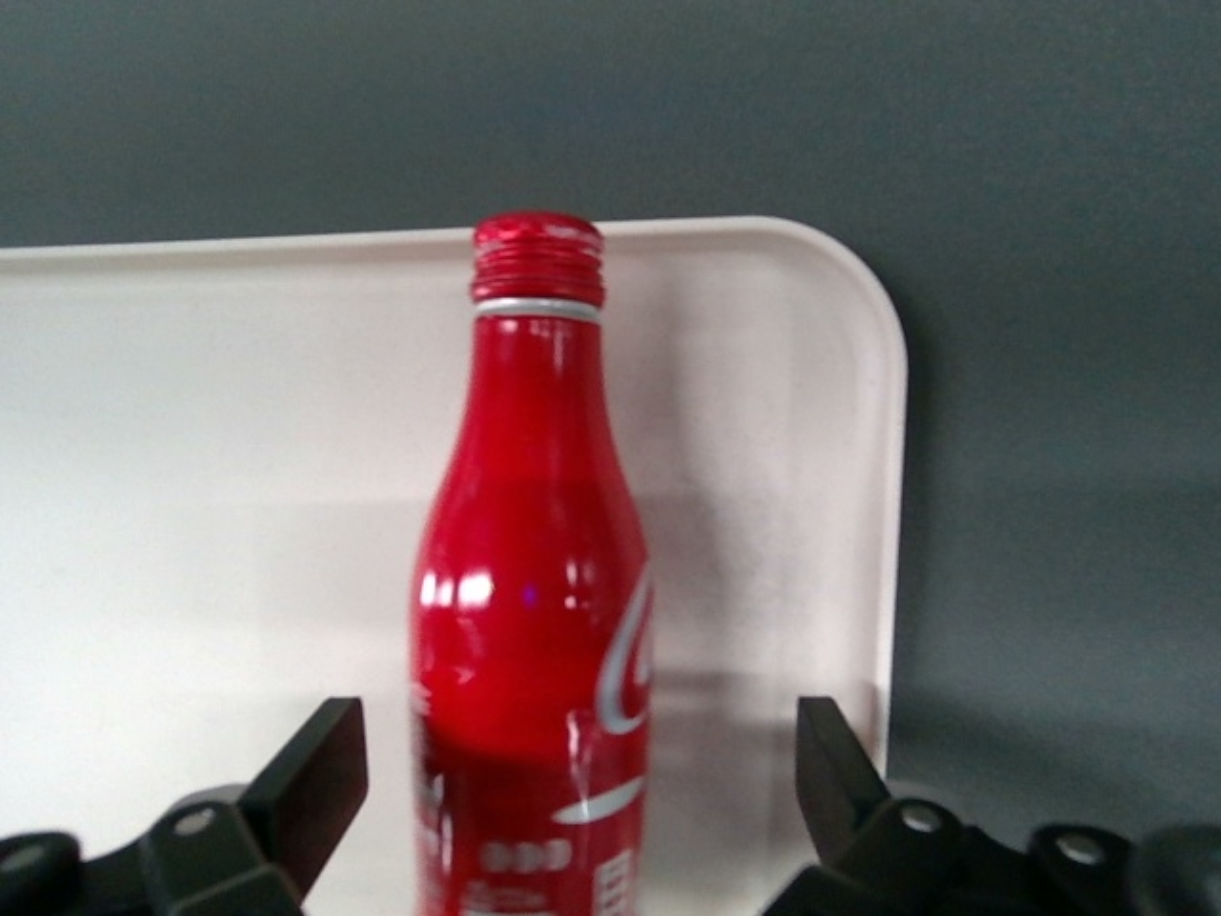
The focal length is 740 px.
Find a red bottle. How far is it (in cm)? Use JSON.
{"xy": [531, 596], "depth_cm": 13.9}
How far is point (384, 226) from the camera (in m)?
0.200
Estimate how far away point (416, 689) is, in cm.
14.9
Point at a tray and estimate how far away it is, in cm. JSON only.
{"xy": [231, 411], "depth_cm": 21.0}
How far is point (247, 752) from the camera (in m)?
0.210
